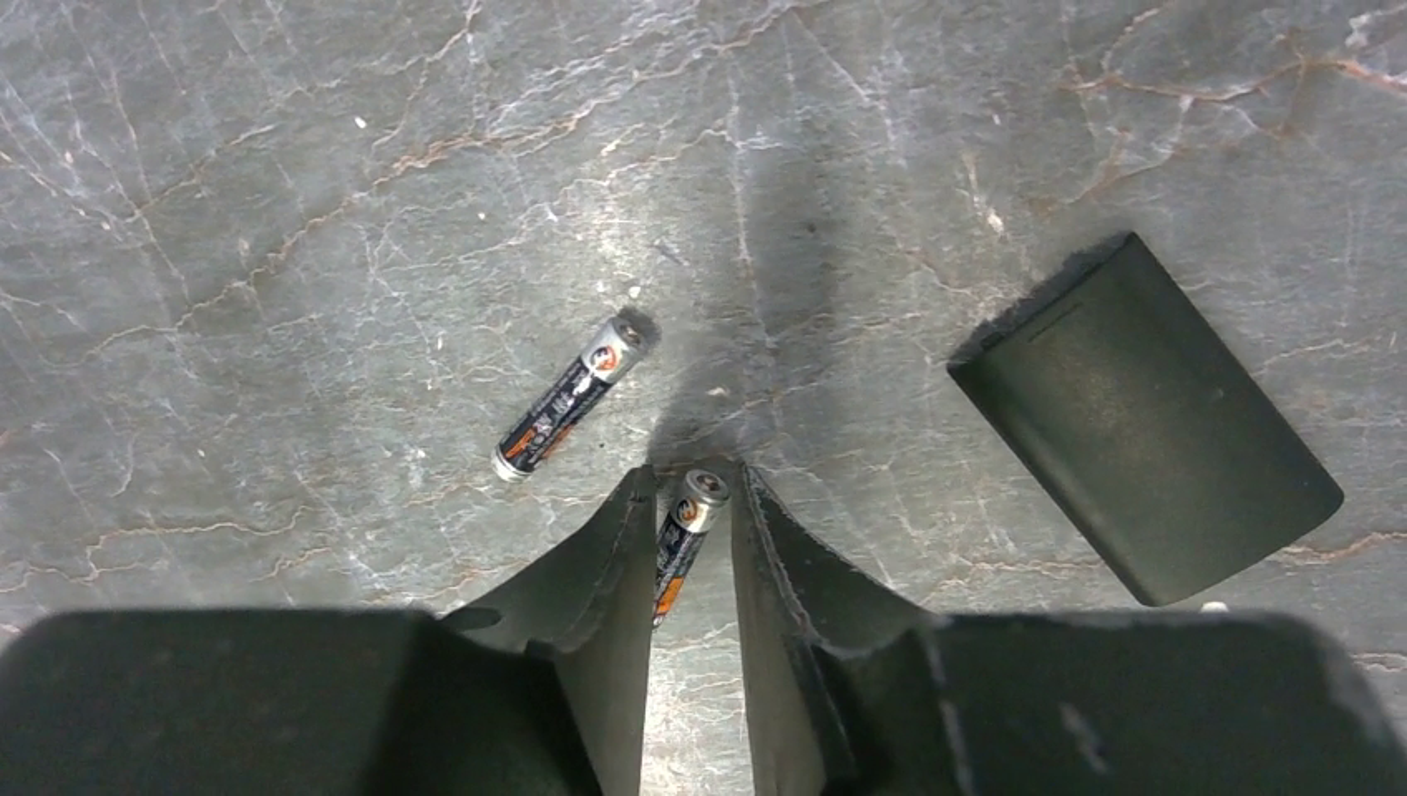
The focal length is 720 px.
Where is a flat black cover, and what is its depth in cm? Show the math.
Location: (1147, 417)
Opposite edges: (1044, 305), (1253, 565)
Size in the image = √((1253 − 1044)² + (565 − 305)²) = 334 px
Physical size ≈ 6.1 cm
Distance from the camera = focal length × physical size / size in the image = 720 × 6.1 / 334 = 13.1 cm
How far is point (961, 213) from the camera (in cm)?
12.9
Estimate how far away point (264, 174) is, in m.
0.146
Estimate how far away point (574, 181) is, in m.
0.137
